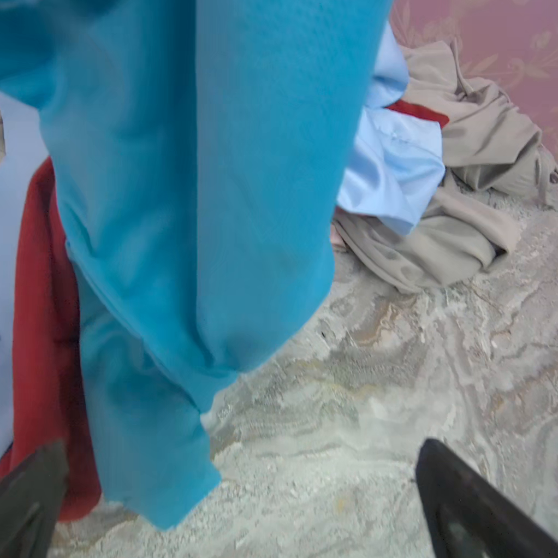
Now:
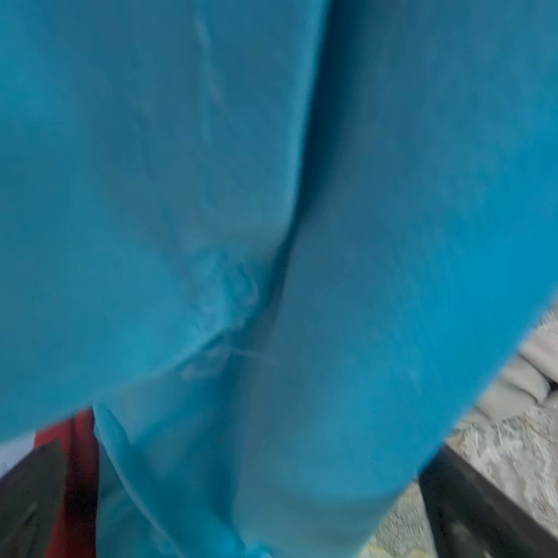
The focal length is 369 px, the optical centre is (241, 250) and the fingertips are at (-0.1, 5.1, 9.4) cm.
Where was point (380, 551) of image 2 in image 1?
[337, 386]
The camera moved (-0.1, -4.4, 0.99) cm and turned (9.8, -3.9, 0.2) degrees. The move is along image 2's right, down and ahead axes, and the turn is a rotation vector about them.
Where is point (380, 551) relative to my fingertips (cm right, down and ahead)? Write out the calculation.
Same point in image 1: (337, 386)
Lens distortion: small, but non-square pixels can throw off triangulation
Depth ≈ 23.9 cm
Right of the camera ≈ 9.1 cm
Down from the camera ≈ 18.3 cm
Offset = (right, down, depth) - fingertips = (9.1, 18.3, 23.9) - (-0.1, 5.1, 9.4) = (9.2, 13.2, 14.5) cm
Would closing now pinch that exact spot? no
